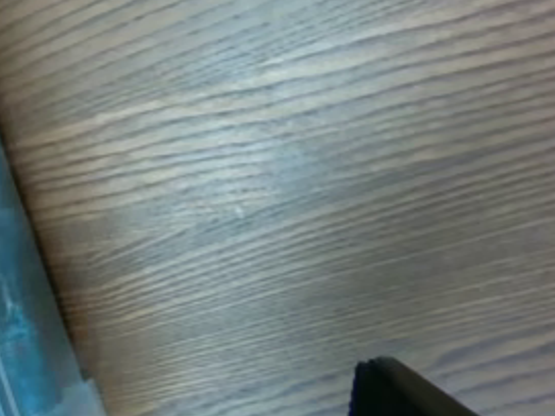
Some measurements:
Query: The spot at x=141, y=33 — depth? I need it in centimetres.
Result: 35.0 cm.
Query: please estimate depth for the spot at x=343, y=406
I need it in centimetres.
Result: 36.6 cm.
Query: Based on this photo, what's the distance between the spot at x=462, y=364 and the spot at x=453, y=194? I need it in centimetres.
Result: 8.4 cm.
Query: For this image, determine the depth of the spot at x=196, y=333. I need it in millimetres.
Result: 366 mm.
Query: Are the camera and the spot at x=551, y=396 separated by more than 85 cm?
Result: No.
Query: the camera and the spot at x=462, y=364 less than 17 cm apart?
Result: No.
